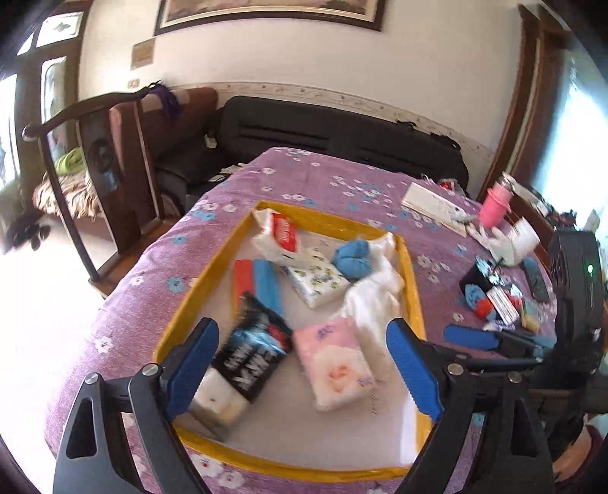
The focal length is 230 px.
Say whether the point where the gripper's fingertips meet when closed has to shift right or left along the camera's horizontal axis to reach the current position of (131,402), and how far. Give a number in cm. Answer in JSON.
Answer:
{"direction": "left", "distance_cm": 5.5}

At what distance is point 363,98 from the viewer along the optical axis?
137.9cm

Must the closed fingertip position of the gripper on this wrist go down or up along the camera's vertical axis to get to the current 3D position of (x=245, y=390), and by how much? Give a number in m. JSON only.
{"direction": "down", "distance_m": 0.069}

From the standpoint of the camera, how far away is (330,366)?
181 millimetres

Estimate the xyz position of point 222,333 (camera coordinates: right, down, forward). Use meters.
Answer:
(-0.081, 0.078, 0.216)

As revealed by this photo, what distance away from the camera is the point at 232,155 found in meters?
1.435

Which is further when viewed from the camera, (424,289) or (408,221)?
(408,221)

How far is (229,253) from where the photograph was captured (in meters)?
0.275

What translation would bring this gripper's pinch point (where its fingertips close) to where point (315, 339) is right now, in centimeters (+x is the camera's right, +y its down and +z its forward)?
(1.2, 3.9, 6.8)

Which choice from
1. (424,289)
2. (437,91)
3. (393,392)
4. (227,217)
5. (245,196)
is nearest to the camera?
(393,392)

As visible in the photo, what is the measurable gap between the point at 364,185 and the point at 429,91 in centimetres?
144.6

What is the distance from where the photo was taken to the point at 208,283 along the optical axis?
0.231 m

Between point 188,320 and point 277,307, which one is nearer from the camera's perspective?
point 188,320

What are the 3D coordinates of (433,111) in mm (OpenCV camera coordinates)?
(991, -1098, 1316)

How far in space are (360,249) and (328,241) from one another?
7.8 centimetres

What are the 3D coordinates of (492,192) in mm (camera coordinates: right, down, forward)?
(573, -193, 514)

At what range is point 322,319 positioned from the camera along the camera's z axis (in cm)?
25.4

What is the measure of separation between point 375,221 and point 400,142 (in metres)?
1.285

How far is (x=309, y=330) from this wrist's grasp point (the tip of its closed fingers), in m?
0.081

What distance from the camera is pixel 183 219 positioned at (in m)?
0.347

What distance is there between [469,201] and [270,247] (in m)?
0.761

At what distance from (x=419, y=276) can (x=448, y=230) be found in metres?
0.238

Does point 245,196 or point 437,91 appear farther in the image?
point 437,91

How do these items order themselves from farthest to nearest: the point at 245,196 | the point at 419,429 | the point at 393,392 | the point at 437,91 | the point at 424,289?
the point at 437,91
the point at 245,196
the point at 424,289
the point at 393,392
the point at 419,429

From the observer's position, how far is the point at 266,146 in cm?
140.8

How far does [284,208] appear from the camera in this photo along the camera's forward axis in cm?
34.7

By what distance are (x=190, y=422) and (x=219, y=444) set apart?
2.9 centimetres
